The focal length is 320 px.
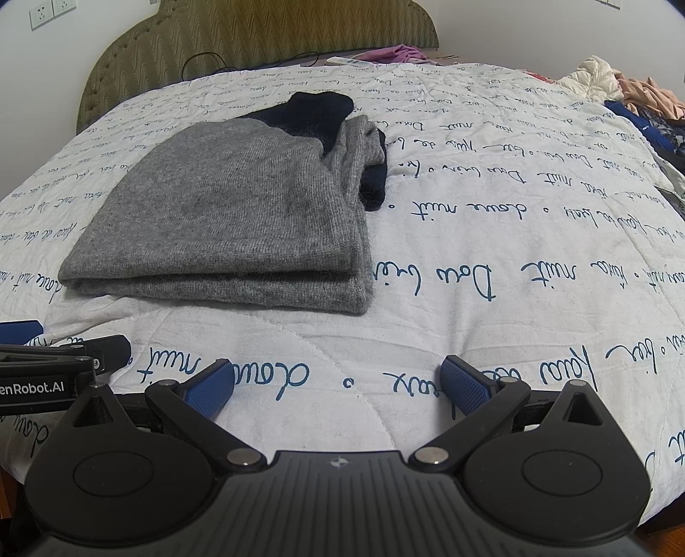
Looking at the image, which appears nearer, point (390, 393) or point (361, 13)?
point (390, 393)

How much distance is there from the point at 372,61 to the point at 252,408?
117.5 centimetres

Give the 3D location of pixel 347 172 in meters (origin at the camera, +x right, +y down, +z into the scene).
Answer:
(0.005, -0.070, 0.191)

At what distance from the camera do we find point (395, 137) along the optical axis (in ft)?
1.014

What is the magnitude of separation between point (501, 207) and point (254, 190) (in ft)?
0.583

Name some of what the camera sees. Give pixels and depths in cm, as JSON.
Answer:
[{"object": "pink cloth", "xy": [397, 53], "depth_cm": 87.2}]

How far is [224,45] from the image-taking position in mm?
897

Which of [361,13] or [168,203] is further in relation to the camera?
[361,13]

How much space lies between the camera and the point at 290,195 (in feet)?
0.590

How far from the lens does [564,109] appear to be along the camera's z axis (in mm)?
438

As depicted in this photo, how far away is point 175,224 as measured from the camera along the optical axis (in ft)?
0.610

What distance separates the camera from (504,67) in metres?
1.460

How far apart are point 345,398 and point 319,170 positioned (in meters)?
0.126

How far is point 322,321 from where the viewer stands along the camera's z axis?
15.6cm

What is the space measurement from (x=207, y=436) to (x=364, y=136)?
9.20 inches

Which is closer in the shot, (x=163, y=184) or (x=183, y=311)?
(x=183, y=311)

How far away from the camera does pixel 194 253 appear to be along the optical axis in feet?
0.499

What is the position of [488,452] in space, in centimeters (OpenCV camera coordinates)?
(3.0, 3.3, 5.3)
